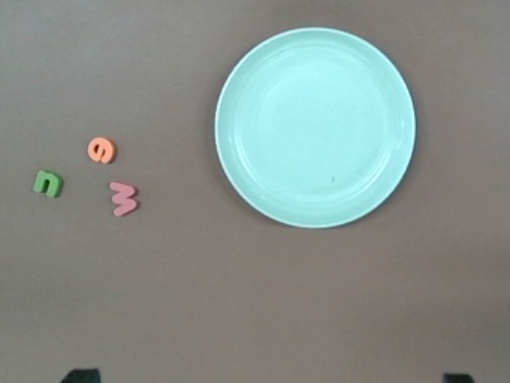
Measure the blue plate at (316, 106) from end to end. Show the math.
Real span ~ 19.8 cm
Edge pixels: (216, 127), (415, 127)
Span in the image = 415 - 216 = 199 px
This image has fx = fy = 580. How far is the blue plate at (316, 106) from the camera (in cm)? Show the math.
Depth = focal length * real span / span in the image = 580 * 19.8 / 199 = 57.7 cm
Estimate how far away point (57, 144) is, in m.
0.600
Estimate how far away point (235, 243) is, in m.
0.613
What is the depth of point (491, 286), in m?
0.619
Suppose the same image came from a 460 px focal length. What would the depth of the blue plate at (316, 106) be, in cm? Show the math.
Depth = focal length * real span / span in the image = 460 * 19.8 / 199 = 45.8 cm
